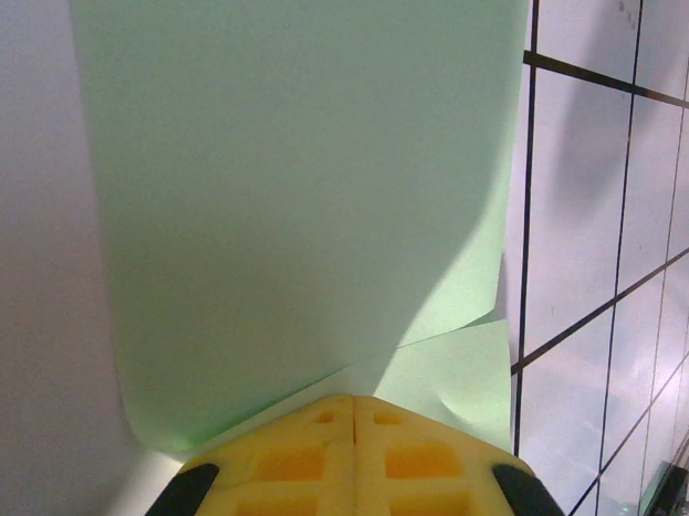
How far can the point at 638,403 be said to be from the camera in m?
0.279

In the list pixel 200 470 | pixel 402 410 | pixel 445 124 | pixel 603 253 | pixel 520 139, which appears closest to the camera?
pixel 200 470

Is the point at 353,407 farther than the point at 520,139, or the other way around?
the point at 520,139

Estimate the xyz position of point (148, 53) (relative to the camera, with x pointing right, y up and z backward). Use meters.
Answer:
(-0.027, 0.028, -0.060)

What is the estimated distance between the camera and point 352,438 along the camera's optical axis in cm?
7.2

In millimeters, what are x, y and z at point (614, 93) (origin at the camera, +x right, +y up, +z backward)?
(113, 69, -182)

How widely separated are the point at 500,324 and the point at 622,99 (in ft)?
0.421

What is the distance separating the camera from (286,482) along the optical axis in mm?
60

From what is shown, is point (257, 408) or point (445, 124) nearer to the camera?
point (257, 408)

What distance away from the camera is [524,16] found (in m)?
0.126

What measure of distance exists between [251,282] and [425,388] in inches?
2.33

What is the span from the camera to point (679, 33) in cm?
23.7

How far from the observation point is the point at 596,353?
0.209 meters

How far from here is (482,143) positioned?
12.0cm

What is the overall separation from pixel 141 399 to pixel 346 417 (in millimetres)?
35

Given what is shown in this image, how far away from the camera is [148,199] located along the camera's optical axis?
0.062 m

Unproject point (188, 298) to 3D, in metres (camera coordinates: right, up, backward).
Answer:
(-0.024, -0.006, -0.068)

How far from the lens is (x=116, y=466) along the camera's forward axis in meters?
0.064

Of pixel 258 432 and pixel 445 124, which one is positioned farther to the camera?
pixel 445 124

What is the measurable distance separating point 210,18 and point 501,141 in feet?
0.292

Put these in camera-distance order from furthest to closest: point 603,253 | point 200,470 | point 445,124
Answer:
point 603,253, point 445,124, point 200,470

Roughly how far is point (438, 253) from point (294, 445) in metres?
0.061

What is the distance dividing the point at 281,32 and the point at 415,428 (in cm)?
7.1
